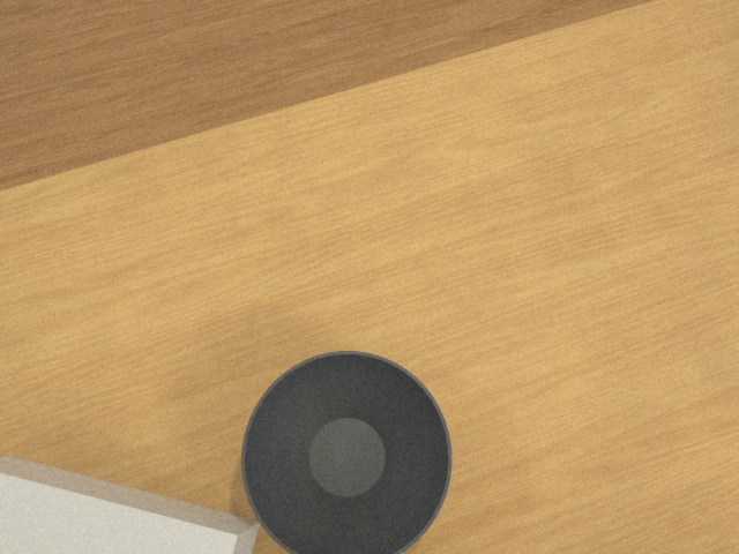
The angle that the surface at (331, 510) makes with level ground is 48°.
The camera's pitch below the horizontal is 73°.
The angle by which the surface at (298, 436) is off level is 48°.
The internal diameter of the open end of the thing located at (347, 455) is 9.7 cm.
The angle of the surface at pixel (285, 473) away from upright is 40°.
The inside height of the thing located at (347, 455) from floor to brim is 4.0 cm.
